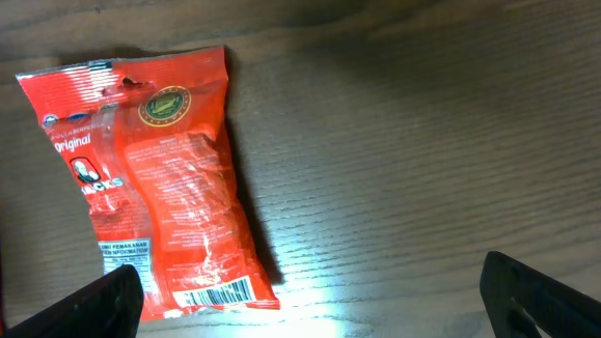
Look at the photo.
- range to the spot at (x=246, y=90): 204mm.
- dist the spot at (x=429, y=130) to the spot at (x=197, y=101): 135mm.
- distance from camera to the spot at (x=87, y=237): 223mm.
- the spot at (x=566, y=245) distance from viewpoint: 207mm.
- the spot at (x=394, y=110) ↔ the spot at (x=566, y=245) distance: 137mm.
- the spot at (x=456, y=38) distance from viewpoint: 193mm.
